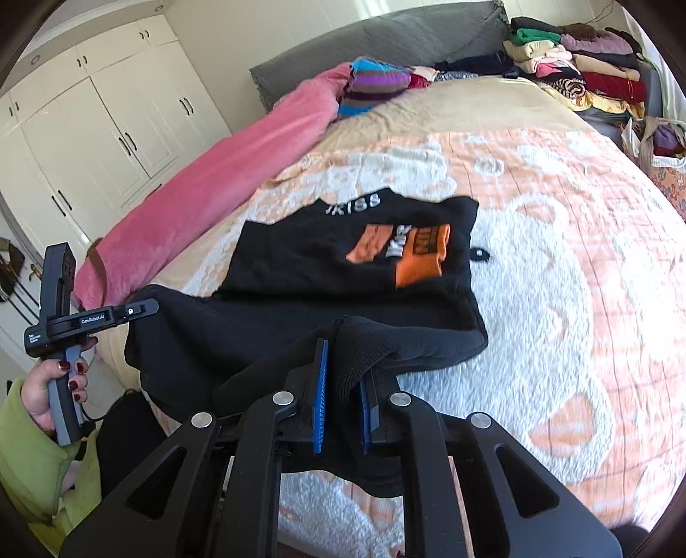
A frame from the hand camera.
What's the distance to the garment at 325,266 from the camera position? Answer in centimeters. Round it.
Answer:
32 cm.
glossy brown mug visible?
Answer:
No.
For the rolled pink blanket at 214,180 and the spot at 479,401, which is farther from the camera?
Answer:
The rolled pink blanket at 214,180.
